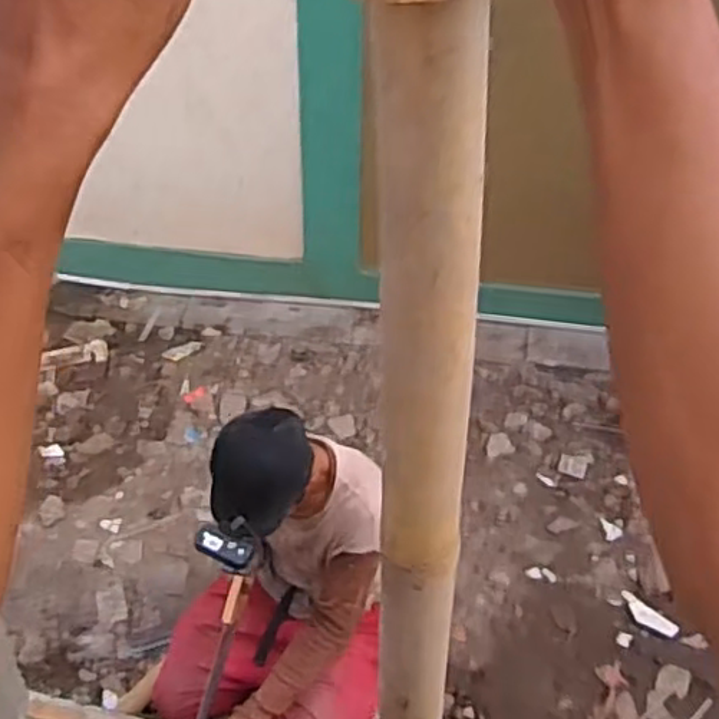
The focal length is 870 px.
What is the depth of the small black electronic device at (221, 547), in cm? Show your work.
Opposite edges: (194, 540), (253, 560)
True span ≈ 10.7 cm
Apparent span = √((253 - 194)² + (560 - 540)²) = 62 px
Depth = focal length × true span / apparent span = 870 × 10.7 / 62 = 150.1 cm
